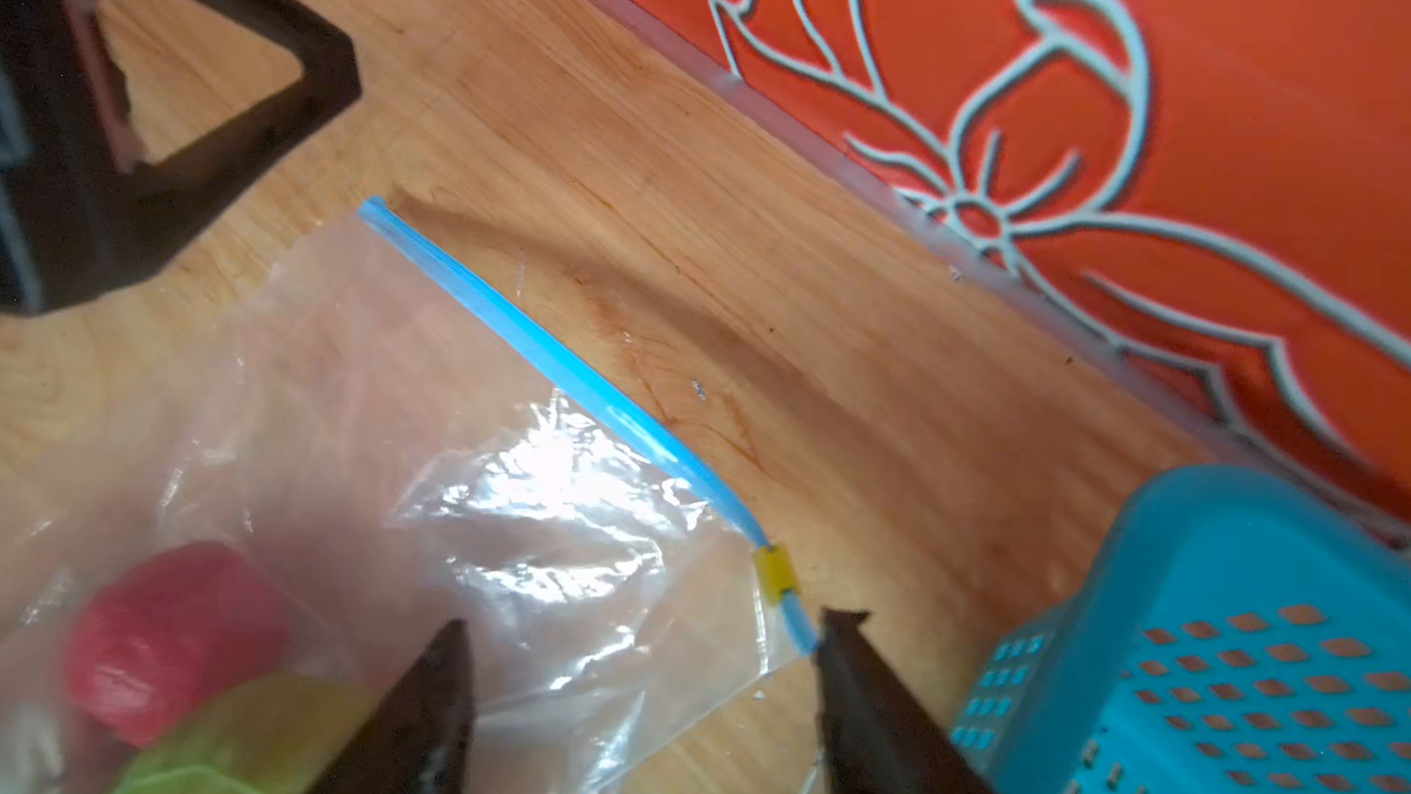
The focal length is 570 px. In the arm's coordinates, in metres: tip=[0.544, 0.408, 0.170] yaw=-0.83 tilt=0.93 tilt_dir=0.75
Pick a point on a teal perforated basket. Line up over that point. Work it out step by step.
Teal perforated basket: pixel (1247, 692)
Going straight down, the gripper lands at: (642, 633)
Gap right in the image ≈ 0.183 m
Gap up in the image ≈ -0.016 m
Image right, in the arm's axes = (cos(yaw), sin(yaw)) = (cos(-0.83), sin(-0.83)) = (0.675, -0.738)
Image up, in the arm's axes = (-sin(yaw), cos(yaw)) = (0.738, 0.675)
Move = gap right * image right + gap up * image up = 0.183 * (0.675, -0.738) + (-0.016) * (0.738, 0.675) = (0.112, -0.146) m
New position = tip + move = (0.544, 0.408) + (0.112, -0.146) = (0.656, 0.262) m
Distance to move = sqrt(0.112^2 + (-0.146)^2) = 0.184 m
Lined up before moving (within 0.02 m)? 0.184 >= 0.02, so no
